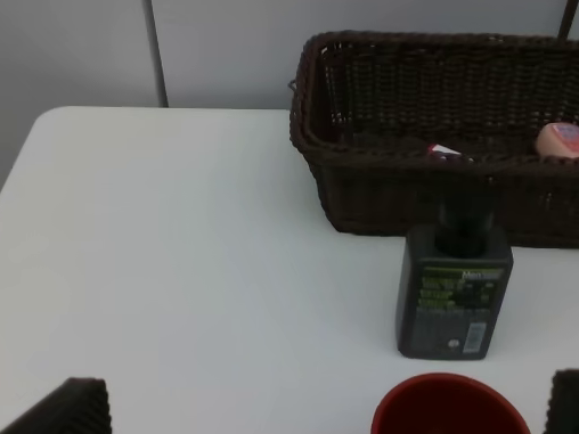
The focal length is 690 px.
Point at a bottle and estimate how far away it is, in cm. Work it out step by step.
Position in the image: (457, 260)
Endpoints: (403, 270), (507, 284)
Size in pixels = √((507 - 403)² + (284 - 270)²) = 105 px
True size ≈ 6.6 cm
Distance from the camera = focal length · true size / size in pixels = 690 · 6.6 / 105 = 43.4 cm
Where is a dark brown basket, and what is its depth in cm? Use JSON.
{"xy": [378, 97], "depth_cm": 67.3}
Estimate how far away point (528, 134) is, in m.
0.681
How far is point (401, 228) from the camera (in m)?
0.577
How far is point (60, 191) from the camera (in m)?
0.628
